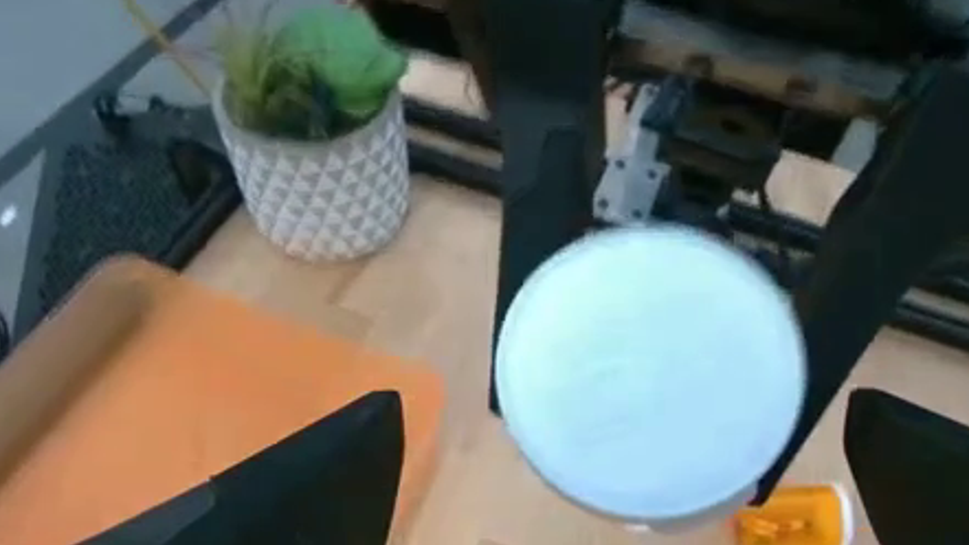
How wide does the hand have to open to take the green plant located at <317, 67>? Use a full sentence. The width across the green plant located at <317, 67> works out to 12 cm.
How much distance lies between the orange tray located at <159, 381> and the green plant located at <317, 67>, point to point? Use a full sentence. Measured point to point, the orange tray located at <159, 381> and the green plant located at <317, 67> are 24 cm apart.
